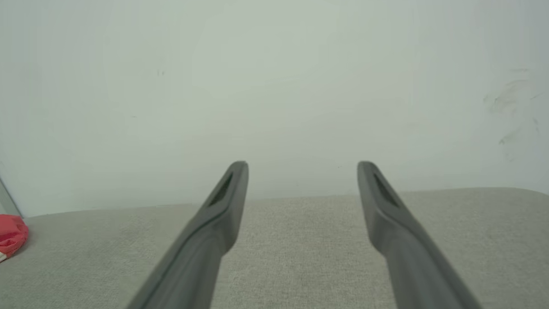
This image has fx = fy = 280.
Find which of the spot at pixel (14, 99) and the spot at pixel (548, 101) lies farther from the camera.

spot at pixel (14, 99)

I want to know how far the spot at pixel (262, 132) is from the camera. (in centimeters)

64.7

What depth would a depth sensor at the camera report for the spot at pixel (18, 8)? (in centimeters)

65.9

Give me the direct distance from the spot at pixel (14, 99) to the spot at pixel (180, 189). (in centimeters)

49.6

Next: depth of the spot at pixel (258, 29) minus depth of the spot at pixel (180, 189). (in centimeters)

-17.6

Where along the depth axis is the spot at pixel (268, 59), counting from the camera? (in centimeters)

58.8

